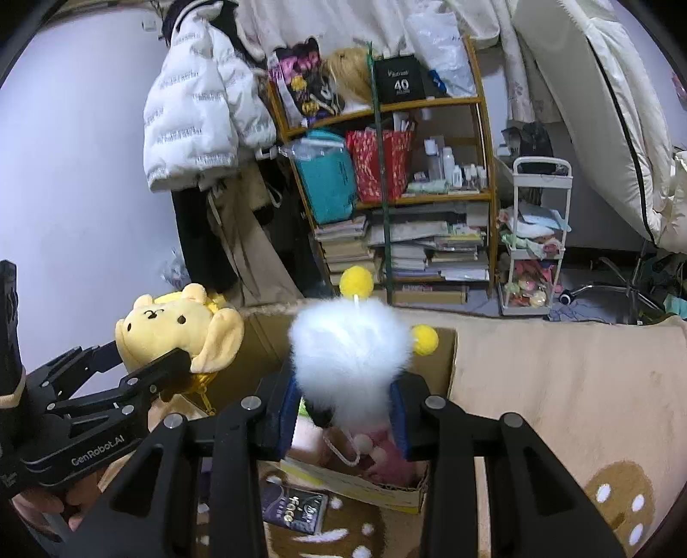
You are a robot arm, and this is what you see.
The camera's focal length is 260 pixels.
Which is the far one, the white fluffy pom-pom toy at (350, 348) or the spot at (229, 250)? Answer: The spot at (229, 250)
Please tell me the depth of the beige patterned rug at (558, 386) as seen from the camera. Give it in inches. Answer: Roughly 8.7 inches
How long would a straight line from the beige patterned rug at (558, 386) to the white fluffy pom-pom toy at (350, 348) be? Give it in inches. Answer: Roughly 12.0 inches
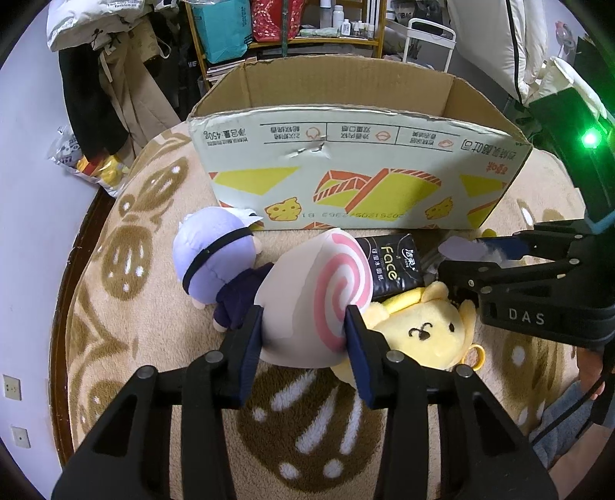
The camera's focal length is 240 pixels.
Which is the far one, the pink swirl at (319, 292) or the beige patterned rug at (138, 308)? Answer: The beige patterned rug
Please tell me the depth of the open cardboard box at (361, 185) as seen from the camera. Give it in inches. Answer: Roughly 6.0 inches
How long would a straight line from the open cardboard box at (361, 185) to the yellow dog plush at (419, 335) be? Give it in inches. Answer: Roughly 4.1 inches
